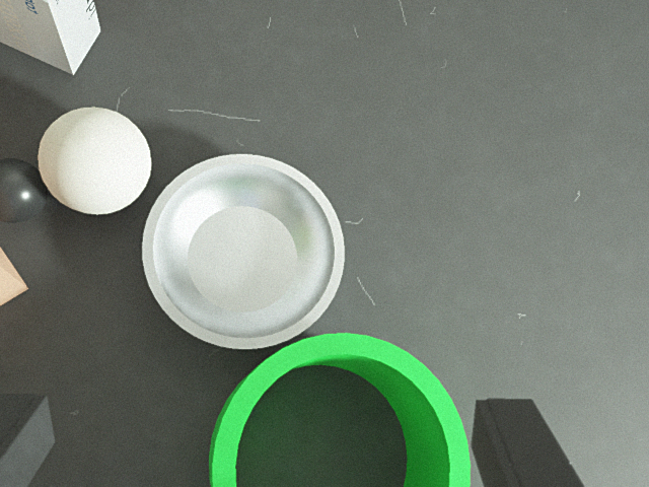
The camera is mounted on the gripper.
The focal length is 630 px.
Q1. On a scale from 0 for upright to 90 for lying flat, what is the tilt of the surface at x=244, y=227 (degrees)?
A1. 90°

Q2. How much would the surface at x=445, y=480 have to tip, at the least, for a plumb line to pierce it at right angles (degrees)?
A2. 88°

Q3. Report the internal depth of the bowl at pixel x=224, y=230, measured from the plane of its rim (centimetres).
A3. 2 centimetres

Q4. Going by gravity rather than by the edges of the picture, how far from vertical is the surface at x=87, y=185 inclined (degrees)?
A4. 41°

